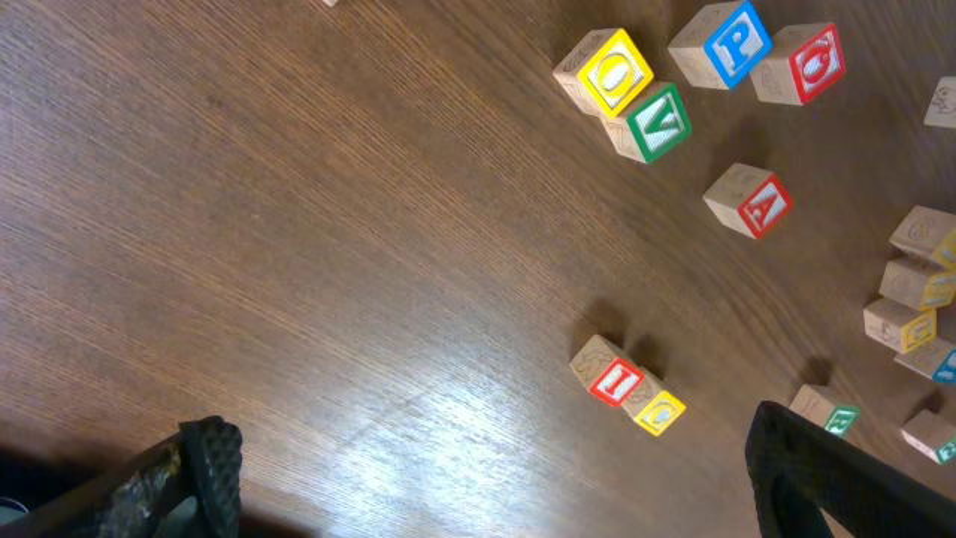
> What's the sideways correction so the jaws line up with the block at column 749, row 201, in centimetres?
15.6 right
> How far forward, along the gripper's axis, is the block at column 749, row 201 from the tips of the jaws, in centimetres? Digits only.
19.7
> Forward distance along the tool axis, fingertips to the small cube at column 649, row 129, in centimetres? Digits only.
18.2
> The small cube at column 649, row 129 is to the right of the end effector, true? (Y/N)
Y
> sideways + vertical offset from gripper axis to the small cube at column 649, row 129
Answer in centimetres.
8.7 right / 2.8 up
